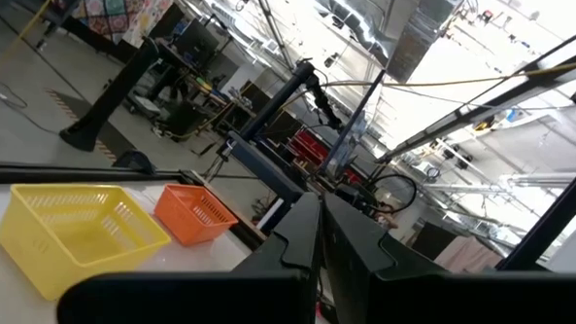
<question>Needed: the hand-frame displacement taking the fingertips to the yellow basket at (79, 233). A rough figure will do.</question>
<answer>Left: 28 cm, down: 17 cm, forward: 23 cm</answer>
